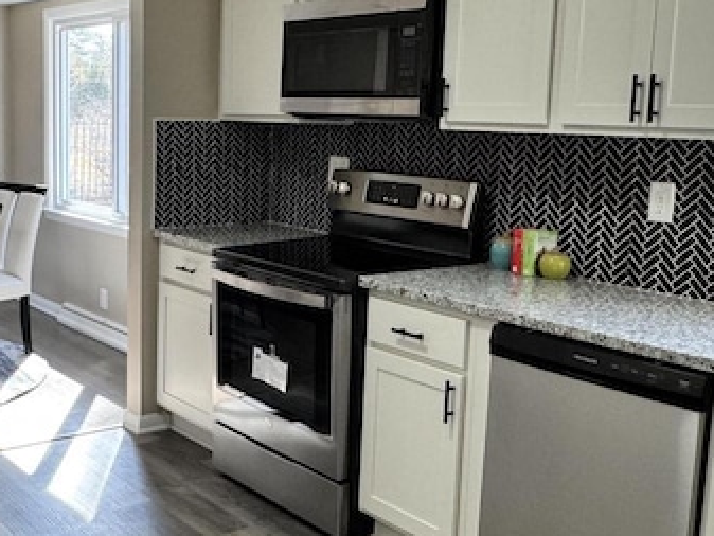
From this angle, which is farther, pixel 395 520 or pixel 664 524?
pixel 395 520

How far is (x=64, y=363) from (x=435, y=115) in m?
2.94

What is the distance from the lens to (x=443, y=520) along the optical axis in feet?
9.58

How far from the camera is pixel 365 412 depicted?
313 cm

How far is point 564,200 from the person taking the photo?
320cm

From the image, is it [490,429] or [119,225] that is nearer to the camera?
[490,429]

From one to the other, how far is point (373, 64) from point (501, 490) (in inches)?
58.4

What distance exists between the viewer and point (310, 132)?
4142 millimetres

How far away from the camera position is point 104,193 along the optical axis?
588 cm

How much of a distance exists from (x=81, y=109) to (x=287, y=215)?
242cm

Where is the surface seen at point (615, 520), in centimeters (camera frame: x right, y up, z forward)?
(64, -64, 246)

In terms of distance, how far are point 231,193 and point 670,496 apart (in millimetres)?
2500

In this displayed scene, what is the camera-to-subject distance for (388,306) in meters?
3.02

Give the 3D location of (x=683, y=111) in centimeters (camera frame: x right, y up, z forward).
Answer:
(85, 41, 257)

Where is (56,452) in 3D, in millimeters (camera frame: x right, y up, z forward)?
(-1278, -787, 3829)

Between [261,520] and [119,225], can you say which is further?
[119,225]

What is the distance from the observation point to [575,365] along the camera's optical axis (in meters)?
2.49

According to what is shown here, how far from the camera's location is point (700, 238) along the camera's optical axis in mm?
2890

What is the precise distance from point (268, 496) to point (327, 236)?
3.81ft

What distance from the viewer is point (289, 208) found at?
4.30 m

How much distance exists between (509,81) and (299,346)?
3.68 feet

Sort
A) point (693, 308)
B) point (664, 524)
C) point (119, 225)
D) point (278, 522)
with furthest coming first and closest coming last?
point (119, 225)
point (278, 522)
point (693, 308)
point (664, 524)

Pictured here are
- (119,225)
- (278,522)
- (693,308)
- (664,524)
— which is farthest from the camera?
(119,225)
